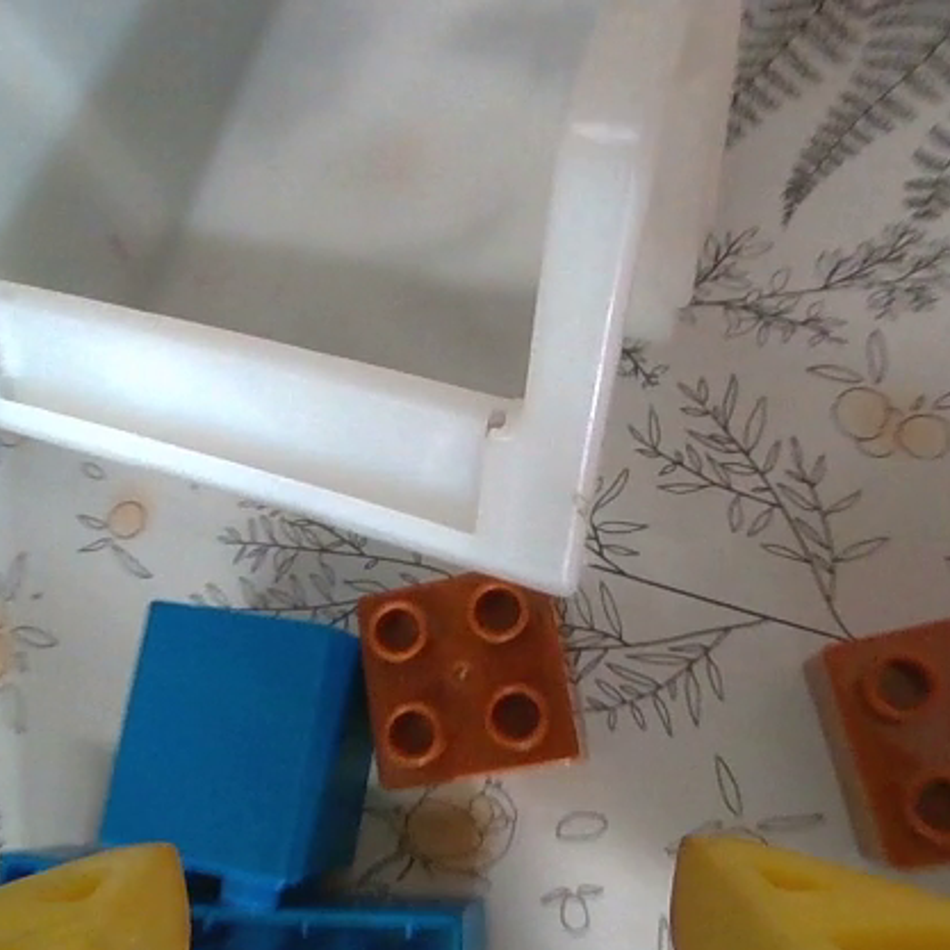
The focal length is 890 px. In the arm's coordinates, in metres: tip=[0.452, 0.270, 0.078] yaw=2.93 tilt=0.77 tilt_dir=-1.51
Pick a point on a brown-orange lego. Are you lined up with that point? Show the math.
Brown-orange lego: at (465, 675)
Where the gripper would land, going straight down: (517, 858)
Error right in the picture ~ -0.003 m
Error up in the picture ~ 0.028 m
Picture right, in the arm's axes = (cos(yaw), sin(yaw)) = (cos(2.93), sin(2.93)) = (-0.978, 0.210)
Picture up, in the arm's axes = (-sin(yaw), cos(yaw)) = (-0.210, -0.978)
Move = error right * picture right + error up * picture up = -0.003 * (-0.978, 0.210) + 0.028 * (-0.210, -0.978) = (-0.003, -0.028) m
Target = tip + move = (0.452, 0.270) + (-0.003, -0.028) = (0.449, 0.242) m
Length of the move = sqrt((-0.003)**2 + (-0.028)**2) = 0.028 m
Lined up (within 0.02 m)? 0.028 >= 0.02, so no
